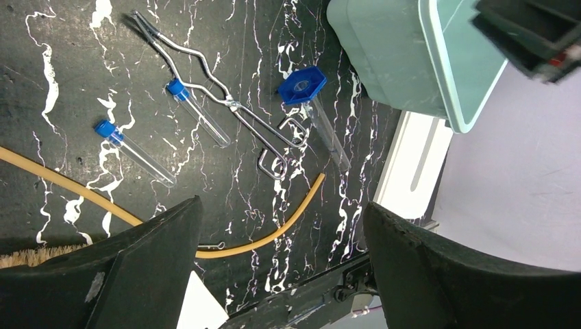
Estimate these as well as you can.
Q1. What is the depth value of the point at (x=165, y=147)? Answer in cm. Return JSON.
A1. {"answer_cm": 28.0}

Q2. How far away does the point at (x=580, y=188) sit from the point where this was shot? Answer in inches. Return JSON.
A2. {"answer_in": 22.4}

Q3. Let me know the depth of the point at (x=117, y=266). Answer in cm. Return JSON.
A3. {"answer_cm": 7.4}

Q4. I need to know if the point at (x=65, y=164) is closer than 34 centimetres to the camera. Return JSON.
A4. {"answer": true}

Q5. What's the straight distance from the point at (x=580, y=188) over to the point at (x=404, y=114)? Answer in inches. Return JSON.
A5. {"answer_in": 15.2}

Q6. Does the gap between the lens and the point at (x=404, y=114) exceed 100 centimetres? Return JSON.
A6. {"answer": false}

